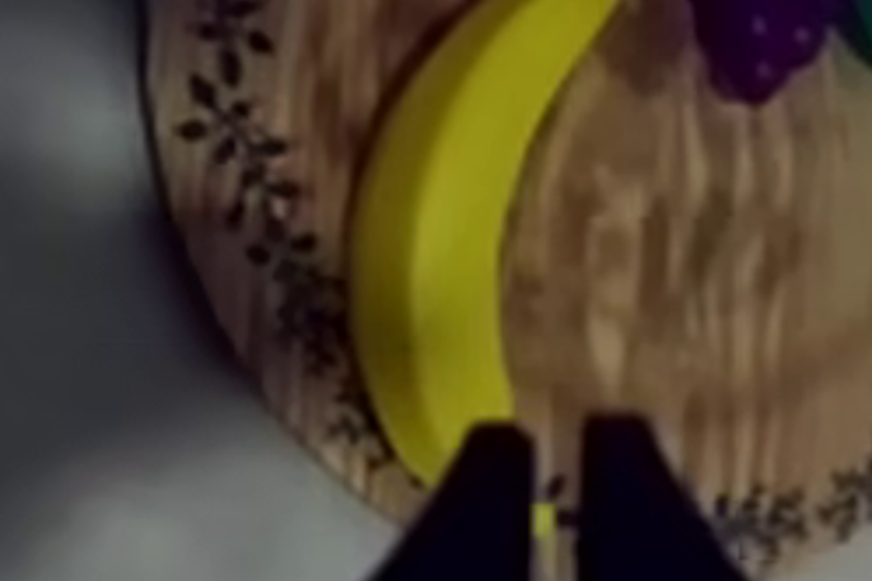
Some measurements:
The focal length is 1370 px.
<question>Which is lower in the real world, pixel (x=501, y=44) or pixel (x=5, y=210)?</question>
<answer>Pixel (x=5, y=210).</answer>
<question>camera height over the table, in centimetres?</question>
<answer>Approx. 32.7 cm.</answer>
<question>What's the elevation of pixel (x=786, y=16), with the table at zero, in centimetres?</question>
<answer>Approx. 3.0 cm.</answer>
